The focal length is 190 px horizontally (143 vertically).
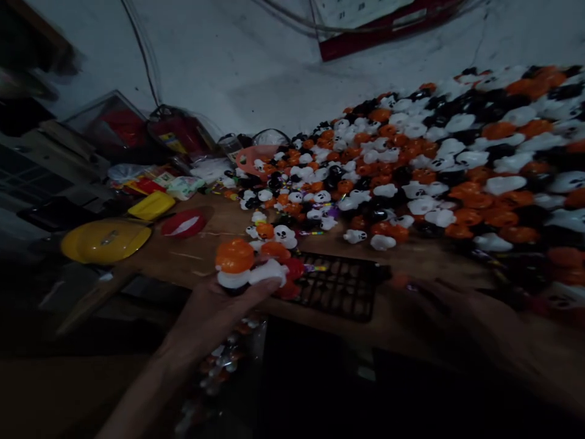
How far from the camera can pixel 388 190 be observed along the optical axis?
15.21 inches

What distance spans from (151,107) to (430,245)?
4.607 feet

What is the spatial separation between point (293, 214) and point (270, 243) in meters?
0.19

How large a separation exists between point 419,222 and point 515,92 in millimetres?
363

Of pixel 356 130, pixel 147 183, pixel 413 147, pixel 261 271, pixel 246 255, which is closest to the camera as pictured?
pixel 246 255

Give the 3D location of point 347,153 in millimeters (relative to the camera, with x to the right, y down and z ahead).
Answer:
(138, -220, 479)

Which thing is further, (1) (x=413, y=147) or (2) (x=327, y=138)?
(2) (x=327, y=138)

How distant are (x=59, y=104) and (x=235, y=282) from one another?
1963mm

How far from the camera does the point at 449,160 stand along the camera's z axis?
35.7 centimetres

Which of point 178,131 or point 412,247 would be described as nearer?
point 412,247

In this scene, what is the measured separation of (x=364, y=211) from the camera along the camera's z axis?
1.365 feet

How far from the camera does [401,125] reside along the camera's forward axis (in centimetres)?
43.0

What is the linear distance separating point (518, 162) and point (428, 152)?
13.3 cm

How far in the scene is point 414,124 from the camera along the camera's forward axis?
40.2 cm

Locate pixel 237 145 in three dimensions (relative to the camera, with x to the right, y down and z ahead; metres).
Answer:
(-0.232, -0.408, 0.800)

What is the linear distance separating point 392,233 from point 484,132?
0.961 ft

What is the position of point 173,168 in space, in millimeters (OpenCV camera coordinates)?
(-622, -353, 1000)

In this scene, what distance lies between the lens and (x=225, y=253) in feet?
0.55

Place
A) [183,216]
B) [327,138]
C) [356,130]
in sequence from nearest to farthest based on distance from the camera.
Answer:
1. [356,130]
2. [327,138]
3. [183,216]

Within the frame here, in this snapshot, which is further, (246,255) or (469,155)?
(469,155)

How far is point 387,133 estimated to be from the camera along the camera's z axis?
0.43m

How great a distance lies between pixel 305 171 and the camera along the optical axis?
49.6 cm

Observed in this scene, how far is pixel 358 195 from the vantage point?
405 millimetres
